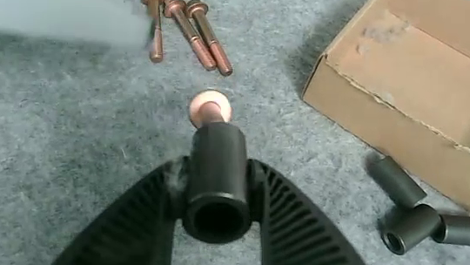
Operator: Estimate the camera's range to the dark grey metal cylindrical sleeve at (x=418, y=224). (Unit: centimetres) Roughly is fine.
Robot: 24 centimetres or so.
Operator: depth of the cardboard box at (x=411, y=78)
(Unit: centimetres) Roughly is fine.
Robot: About 33 centimetres from the camera.
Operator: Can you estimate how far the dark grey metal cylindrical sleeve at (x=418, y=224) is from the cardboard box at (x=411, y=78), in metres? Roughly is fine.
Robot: approx 0.14 metres
